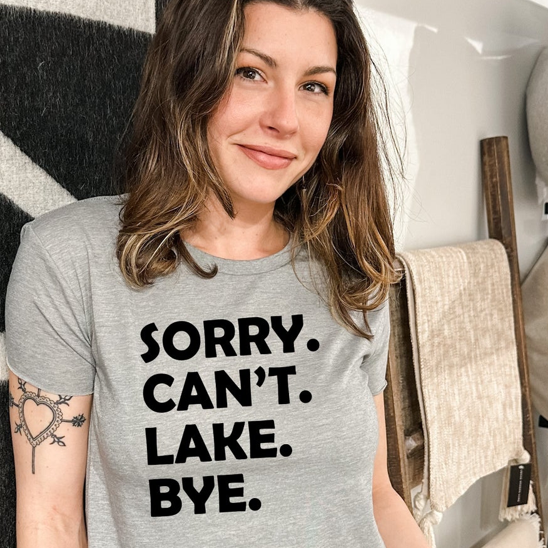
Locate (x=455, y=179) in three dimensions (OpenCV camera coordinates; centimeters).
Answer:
(36, -19, 165)

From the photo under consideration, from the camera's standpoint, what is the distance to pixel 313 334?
928 millimetres

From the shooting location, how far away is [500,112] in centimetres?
180

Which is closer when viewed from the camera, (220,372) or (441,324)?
(220,372)

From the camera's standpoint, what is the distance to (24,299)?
2.58 ft

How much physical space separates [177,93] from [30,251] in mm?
224

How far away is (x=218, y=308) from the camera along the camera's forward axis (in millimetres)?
877

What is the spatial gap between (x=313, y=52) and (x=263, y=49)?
0.07 metres

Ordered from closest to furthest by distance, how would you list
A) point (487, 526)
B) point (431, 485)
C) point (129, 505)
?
point (129, 505)
point (431, 485)
point (487, 526)

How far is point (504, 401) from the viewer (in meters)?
1.60

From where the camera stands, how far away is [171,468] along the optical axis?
0.82 meters

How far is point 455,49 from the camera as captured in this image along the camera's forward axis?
162 cm

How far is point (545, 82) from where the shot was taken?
1.79 meters

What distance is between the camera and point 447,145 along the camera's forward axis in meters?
1.61

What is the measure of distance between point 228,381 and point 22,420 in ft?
0.70

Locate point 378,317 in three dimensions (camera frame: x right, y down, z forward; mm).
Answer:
(129, 54, 1011)

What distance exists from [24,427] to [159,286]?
0.20m

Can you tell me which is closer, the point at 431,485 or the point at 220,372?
the point at 220,372

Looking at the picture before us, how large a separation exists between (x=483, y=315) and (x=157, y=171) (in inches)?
35.1

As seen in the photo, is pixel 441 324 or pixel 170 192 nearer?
pixel 170 192

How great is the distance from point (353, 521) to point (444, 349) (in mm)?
577

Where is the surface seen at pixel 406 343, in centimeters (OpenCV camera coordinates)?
(23, 12, 143)

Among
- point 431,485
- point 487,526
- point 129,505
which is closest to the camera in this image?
point 129,505
